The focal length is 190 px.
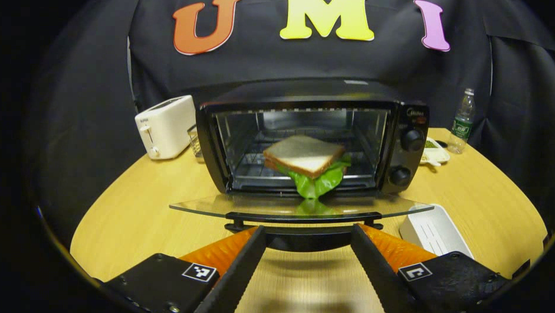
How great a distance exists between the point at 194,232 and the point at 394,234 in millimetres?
306

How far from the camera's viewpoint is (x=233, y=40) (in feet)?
1.66

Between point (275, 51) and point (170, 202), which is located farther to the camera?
point (275, 51)

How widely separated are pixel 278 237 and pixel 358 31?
2.199ft

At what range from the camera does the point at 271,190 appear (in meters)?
0.29

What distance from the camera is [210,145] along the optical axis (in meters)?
0.27

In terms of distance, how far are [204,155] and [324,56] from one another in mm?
494

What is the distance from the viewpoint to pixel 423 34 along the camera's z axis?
15.15 inches

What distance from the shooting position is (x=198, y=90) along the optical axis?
23.56 inches

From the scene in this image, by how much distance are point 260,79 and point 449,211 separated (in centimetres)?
63.7

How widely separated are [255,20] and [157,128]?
0.48 metres

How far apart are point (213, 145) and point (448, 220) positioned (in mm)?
358

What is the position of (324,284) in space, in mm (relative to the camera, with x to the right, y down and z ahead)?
(47, 176, 171)

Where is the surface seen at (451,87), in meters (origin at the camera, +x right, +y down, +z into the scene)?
(0.685, -0.315, 0.462)

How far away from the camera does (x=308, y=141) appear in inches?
12.17

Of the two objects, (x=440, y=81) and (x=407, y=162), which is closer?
(x=407, y=162)

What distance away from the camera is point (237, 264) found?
0.298ft

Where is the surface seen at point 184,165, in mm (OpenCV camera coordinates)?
(-243, 27, 445)

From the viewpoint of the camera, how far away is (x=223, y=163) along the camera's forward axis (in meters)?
0.30

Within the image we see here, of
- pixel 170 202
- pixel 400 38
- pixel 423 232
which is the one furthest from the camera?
pixel 400 38

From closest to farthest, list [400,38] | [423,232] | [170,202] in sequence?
[423,232] → [170,202] → [400,38]

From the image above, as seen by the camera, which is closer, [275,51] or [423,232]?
[423,232]

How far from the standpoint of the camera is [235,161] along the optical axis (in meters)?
0.33
